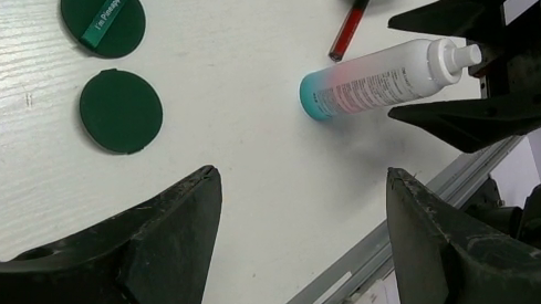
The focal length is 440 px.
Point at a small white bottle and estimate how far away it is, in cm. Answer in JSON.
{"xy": [411, 71], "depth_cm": 31.1}
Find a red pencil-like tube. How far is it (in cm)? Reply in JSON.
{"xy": [362, 1], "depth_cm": 46.1}
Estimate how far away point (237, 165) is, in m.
0.333
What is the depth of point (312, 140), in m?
0.394
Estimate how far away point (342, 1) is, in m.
0.454
